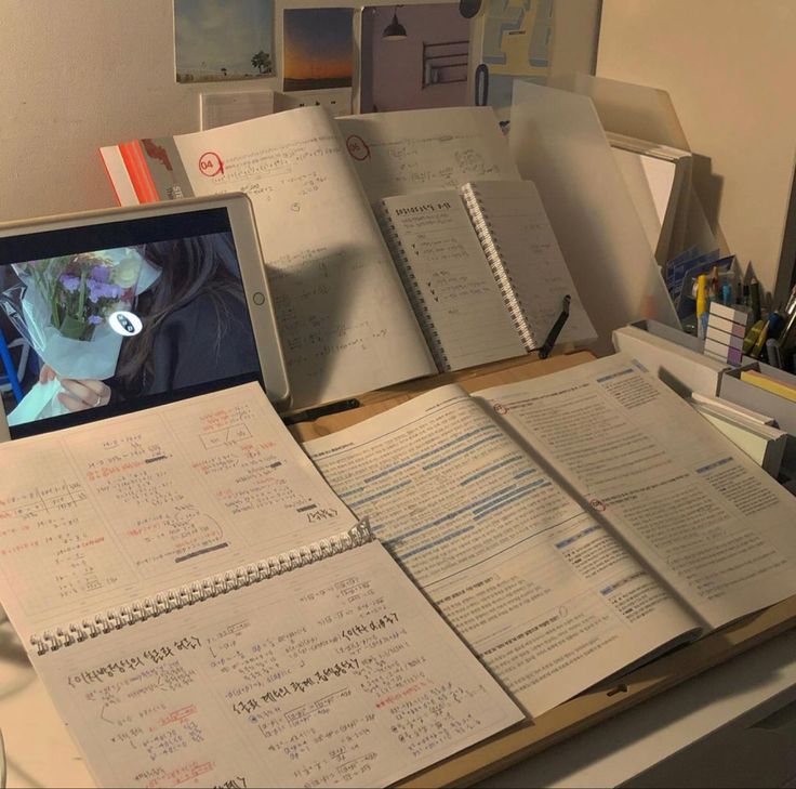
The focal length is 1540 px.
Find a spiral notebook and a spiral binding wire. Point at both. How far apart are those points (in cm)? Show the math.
Spiral notebook: pixel (481, 270), depth ≈ 141.2 cm
Spiral binding wire: pixel (199, 590), depth ≈ 106.1 cm
Gap across the image ≈ 32.8 cm
Depth gap = 141.2 − 106.1 = 35.1 cm
Distance = √(gap across the image² + depth gap²) = √(32.8² + 35.1²) = 48.0 cm
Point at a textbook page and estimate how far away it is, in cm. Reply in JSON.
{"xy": [499, 548], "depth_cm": 112.4}
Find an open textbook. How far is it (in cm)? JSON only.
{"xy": [334, 228], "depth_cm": 135.0}
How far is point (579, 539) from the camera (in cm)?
113.2
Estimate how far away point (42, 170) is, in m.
1.35
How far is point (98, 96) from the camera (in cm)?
136.8
